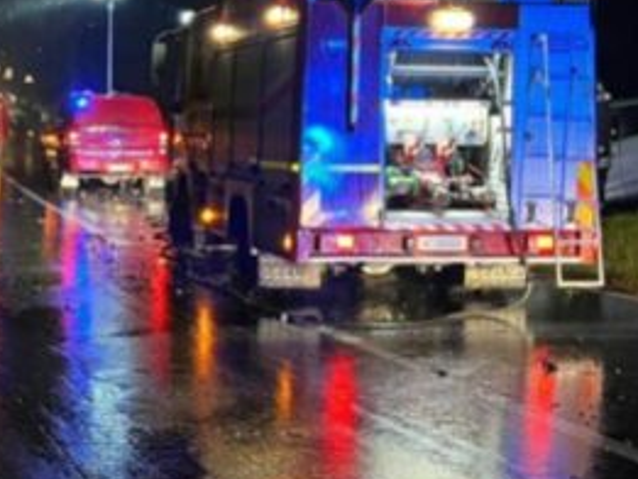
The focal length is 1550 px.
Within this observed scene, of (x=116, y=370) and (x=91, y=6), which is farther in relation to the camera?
(x=91, y=6)

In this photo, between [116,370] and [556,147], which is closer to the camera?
[116,370]

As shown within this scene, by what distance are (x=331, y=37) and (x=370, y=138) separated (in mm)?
890

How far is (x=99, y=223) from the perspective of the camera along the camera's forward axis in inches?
898

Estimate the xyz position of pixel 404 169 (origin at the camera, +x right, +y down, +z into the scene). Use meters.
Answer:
(0.76, -0.62, 13.87)

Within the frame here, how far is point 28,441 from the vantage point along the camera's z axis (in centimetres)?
820

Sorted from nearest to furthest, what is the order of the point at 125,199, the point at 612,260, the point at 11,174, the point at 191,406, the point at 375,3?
the point at 191,406 < the point at 375,3 < the point at 612,260 < the point at 125,199 < the point at 11,174

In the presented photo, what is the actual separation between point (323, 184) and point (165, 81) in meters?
5.75

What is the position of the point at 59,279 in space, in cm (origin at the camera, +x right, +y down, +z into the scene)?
(-261, 41, 1549)

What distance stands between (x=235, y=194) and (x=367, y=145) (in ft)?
8.43

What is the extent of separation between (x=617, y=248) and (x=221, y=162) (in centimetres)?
484

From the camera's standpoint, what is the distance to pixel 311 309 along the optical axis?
13558 millimetres

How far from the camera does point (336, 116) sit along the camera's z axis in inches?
501

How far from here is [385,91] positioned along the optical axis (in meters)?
12.9

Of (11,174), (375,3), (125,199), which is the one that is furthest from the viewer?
(11,174)

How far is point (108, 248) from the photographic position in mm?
19076

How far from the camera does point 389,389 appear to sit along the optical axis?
994cm

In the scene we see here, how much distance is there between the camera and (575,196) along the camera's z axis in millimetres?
13307

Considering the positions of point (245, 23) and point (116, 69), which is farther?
point (116, 69)

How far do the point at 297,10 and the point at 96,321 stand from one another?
10.0ft

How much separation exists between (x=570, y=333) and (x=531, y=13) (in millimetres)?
2691

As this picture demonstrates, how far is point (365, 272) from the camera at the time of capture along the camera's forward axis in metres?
15.0

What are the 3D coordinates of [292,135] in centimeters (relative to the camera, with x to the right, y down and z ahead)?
(-22, -87, 1294)
